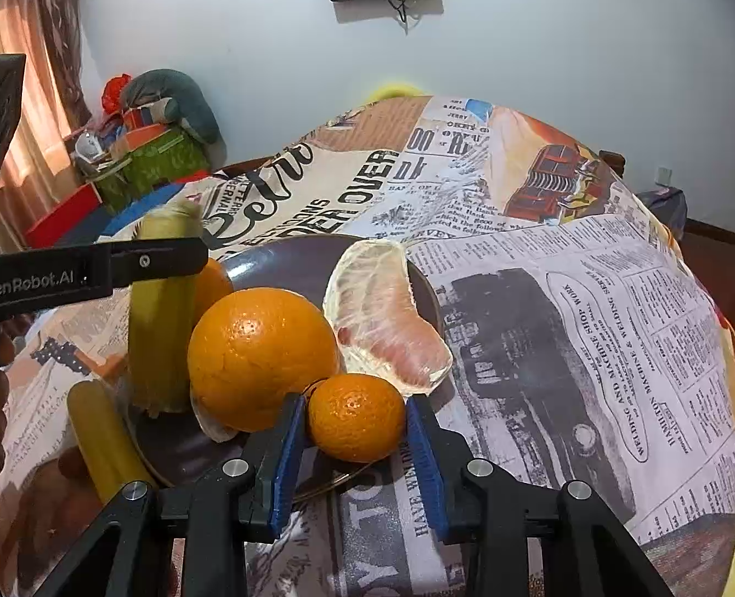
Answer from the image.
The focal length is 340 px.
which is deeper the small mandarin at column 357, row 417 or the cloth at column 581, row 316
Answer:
The cloth.
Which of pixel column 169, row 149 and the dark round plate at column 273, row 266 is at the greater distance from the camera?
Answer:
Pixel column 169, row 149.
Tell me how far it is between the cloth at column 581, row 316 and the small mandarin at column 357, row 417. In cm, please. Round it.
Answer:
Around 15 centimeters.
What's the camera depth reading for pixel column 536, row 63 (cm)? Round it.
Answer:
Around 95 centimeters.
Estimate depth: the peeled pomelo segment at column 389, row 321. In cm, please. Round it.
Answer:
Around 16 centimeters.
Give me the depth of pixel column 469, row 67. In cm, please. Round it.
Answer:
Around 105 centimeters.
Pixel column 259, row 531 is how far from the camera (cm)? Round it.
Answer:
Around 6 centimeters.
